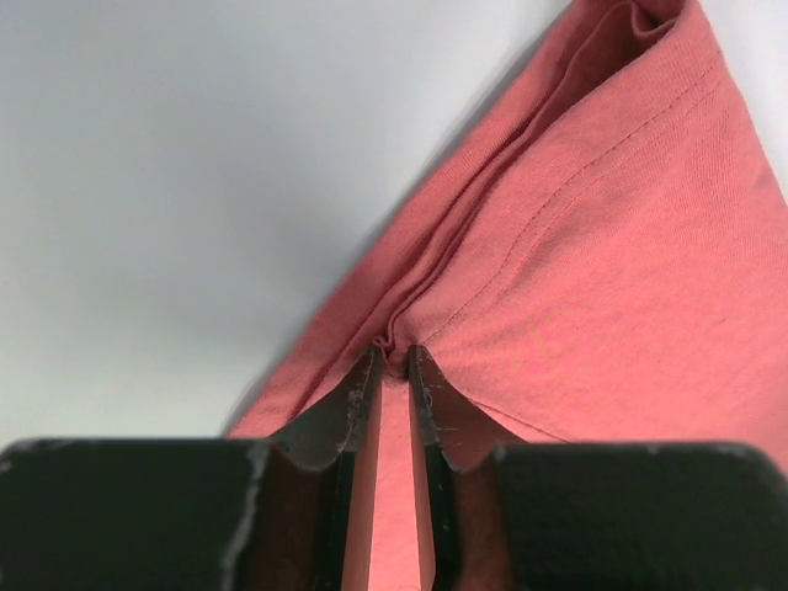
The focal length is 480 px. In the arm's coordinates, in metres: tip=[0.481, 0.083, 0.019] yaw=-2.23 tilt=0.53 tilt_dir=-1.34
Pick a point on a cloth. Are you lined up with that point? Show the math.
Cloth: pixel (586, 265)
Going straight down, the gripper lands at: (390, 354)
Error right in the image ≈ 0.069 m
Error up in the image ≈ 0.020 m
Image right, in the arm's axes = (cos(yaw), sin(yaw)) = (cos(-2.23), sin(-2.23)) = (-0.612, -0.790)
Image up, in the arm's axes = (-sin(yaw), cos(yaw)) = (0.790, -0.612)
Move = error right · image right + error up · image up = 0.069 · (-0.612, -0.790) + 0.020 · (0.790, -0.612) = (-0.026, -0.067) m
Target = tip + move = (0.481, 0.083) + (-0.026, -0.067) = (0.455, 0.016) m
Distance to move = √((-0.026)² + (-0.067)²) = 0.072 m
Lined up (within 0.02 m)? 0.072 ≥ 0.02, so no
